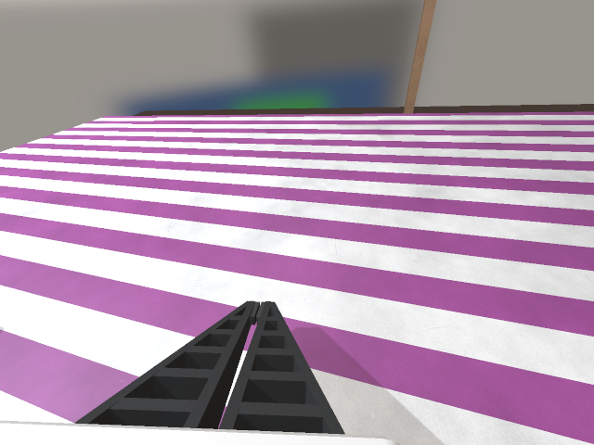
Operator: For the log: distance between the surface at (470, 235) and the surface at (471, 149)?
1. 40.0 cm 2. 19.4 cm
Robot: 2
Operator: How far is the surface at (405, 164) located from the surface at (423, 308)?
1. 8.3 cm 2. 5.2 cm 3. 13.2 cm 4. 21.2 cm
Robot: 4
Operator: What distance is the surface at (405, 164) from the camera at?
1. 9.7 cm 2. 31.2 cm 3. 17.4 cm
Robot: 2
